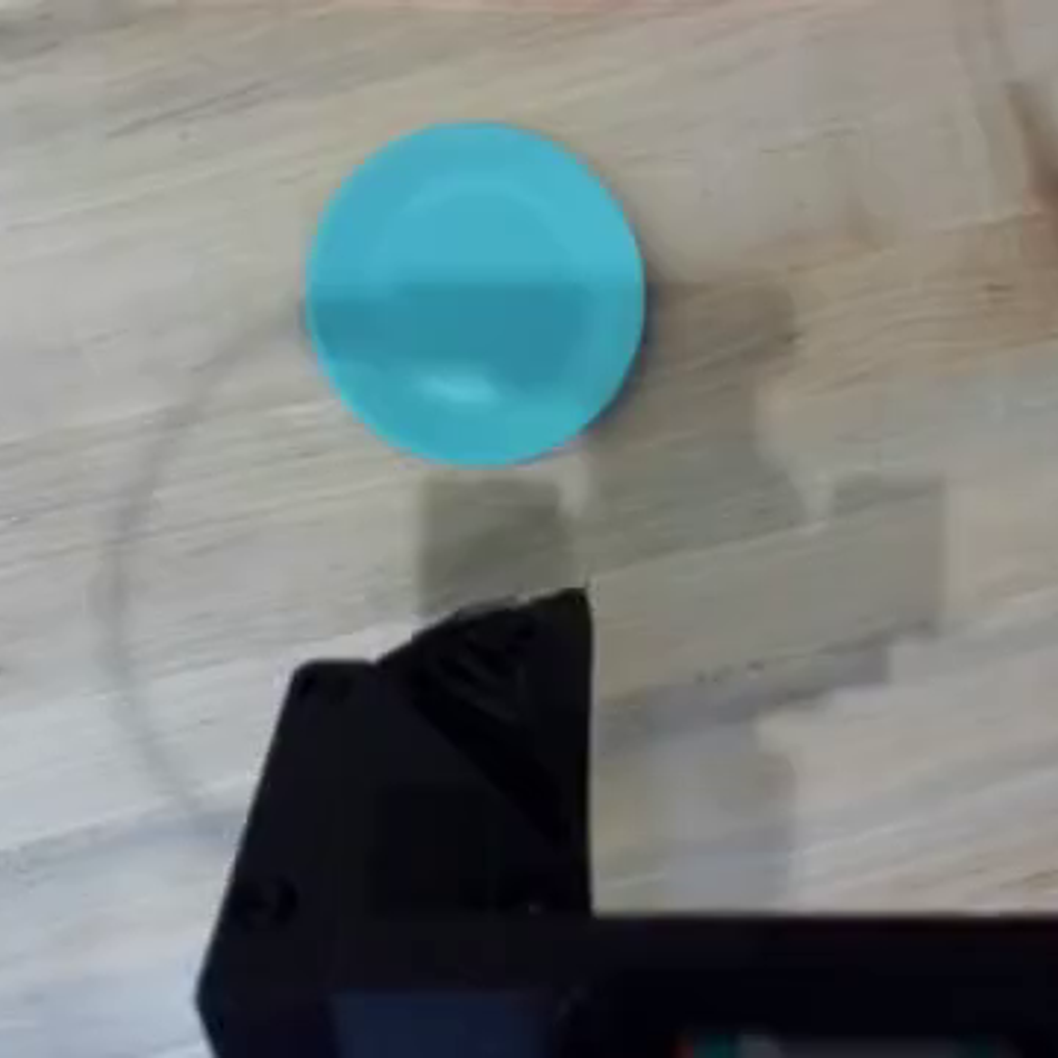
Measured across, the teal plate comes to 0.116 metres.
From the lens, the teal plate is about 0.370 metres away.
